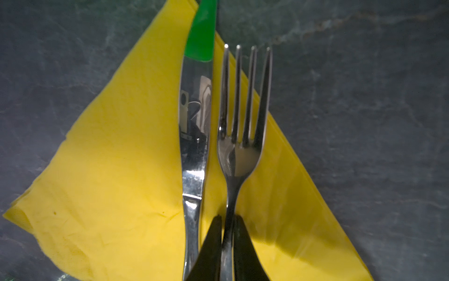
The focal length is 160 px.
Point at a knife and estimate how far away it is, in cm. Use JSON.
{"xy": [195, 88], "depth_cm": 7.4}
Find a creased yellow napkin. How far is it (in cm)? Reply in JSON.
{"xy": [99, 209], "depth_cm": 11.3}
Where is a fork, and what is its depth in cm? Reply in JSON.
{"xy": [239, 156], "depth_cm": 7.8}
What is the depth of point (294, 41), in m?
0.06
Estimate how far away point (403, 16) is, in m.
0.06
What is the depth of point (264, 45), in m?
0.07
